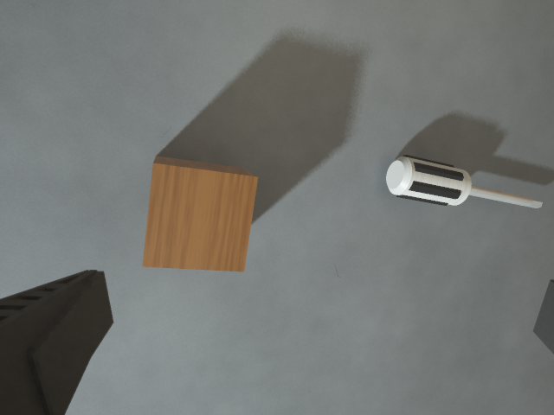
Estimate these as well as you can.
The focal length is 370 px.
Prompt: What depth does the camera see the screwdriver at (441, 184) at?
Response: 8.6 inches

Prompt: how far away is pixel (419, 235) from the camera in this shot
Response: 9.8 inches

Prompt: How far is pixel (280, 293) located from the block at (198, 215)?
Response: 3.6 inches

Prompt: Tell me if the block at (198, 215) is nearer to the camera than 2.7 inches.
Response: no

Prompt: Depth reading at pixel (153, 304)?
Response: 8.2 inches

